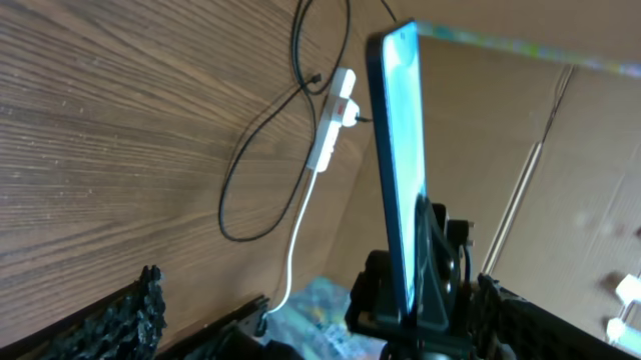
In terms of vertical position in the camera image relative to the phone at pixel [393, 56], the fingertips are further down.
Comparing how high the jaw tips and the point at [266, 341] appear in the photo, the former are higher.
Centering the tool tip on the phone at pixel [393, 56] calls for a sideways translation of 3.1 centimeters to the right.
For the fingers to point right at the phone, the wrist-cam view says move up.
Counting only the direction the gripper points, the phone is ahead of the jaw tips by 7.7 centimeters.
